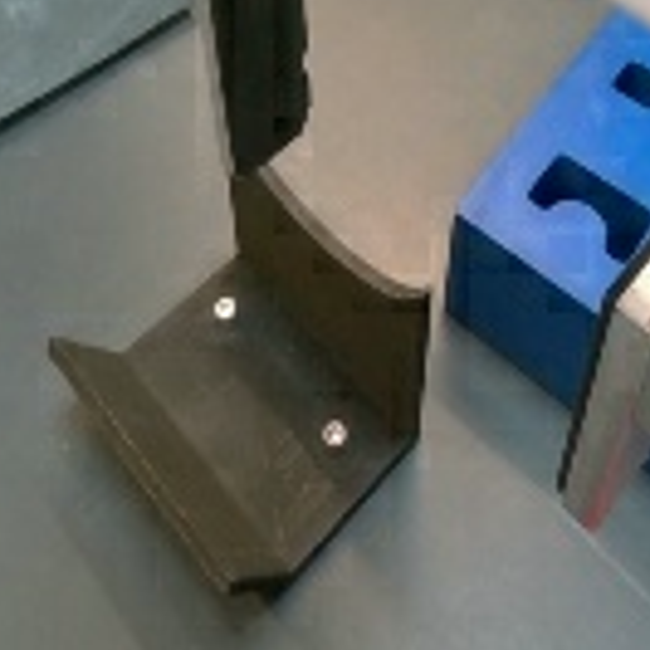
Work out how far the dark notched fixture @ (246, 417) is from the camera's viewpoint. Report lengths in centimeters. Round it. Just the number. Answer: 34
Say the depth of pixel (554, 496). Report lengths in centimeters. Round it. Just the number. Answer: 32
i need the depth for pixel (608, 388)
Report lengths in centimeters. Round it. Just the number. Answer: 12
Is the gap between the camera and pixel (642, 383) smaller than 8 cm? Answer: no
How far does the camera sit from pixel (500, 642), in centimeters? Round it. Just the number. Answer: 29
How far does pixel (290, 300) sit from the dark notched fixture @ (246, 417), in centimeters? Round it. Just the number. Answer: 5
